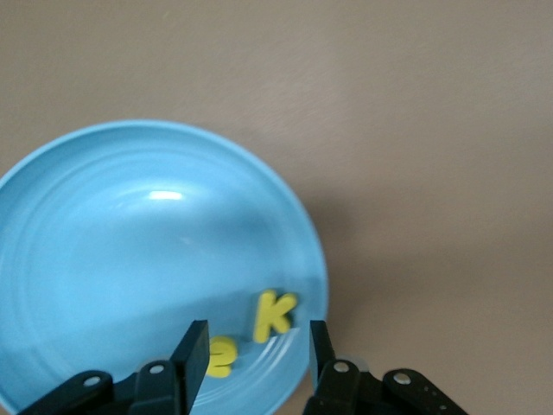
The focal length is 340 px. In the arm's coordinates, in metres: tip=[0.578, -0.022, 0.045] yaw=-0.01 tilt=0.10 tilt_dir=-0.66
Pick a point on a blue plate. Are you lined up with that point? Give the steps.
Blue plate: at (143, 228)
Where the gripper would land: (256, 300)
Offset right in the picture: about -0.066 m
Offset up in the picture: about 0.047 m
Picture right, in the arm's axes = (cos(yaw), sin(yaw)) = (cos(-0.01), sin(-0.01)) = (1.000, -0.010)
Picture up, in the arm's axes = (-sin(yaw), cos(yaw)) = (0.010, 1.000)
Move = offset right * picture right + offset up * picture up = -0.066 * (1.000, -0.010) + 0.047 * (0.010, 1.000) = (-0.066, 0.048) m
Goal = tip + move = (0.578, -0.022) + (-0.066, 0.048) = (0.512, 0.026) m
Length of the move = sqrt((-0.066)^2 + 0.048^2) = 0.082 m
Lined up (within 0.02 m)? 0.082 >= 0.02, so no
